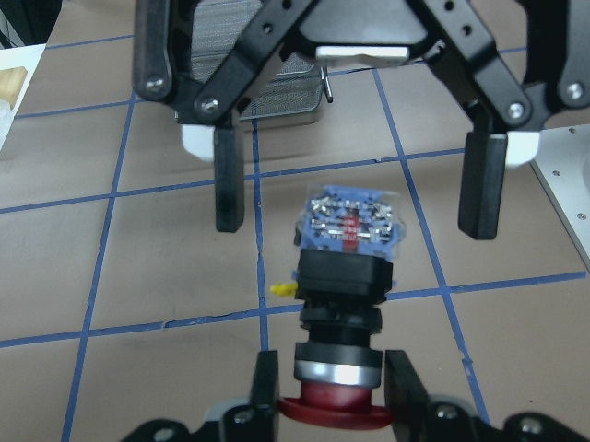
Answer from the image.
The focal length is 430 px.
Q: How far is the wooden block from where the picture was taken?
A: 907 mm.
